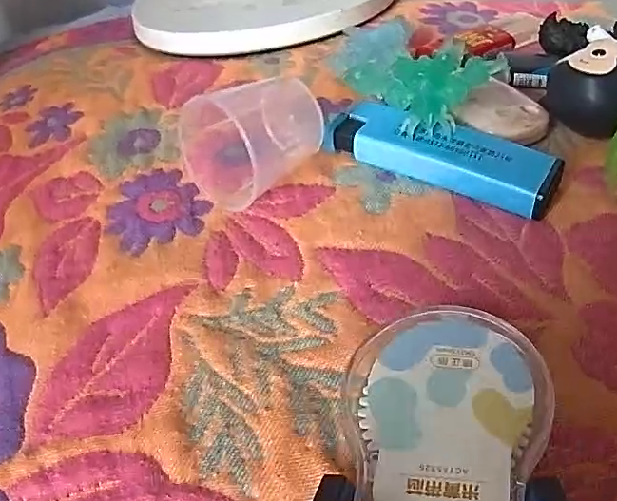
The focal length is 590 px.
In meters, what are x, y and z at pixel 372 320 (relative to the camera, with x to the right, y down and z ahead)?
(0.017, 0.019, 0.156)

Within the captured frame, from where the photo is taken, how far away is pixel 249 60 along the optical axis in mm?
278

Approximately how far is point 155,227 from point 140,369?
0.186ft

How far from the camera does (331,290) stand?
166 millimetres

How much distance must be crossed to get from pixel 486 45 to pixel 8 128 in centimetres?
23.3

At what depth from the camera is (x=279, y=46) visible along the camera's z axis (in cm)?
27.8

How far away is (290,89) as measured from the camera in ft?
0.621

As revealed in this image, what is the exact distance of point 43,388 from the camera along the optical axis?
15.3 cm

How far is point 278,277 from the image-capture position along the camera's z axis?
0.564ft

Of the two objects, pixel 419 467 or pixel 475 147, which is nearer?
pixel 419 467

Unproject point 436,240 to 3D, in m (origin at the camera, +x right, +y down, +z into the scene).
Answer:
(0.039, -0.003, 0.175)

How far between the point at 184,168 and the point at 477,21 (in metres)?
0.179

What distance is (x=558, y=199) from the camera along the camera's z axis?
0.603 feet

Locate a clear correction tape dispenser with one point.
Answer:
(448,444)

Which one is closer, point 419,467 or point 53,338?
point 419,467

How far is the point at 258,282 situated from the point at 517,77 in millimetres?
145

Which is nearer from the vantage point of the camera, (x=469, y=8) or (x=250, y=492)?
(x=250, y=492)

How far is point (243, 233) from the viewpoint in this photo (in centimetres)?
18.7
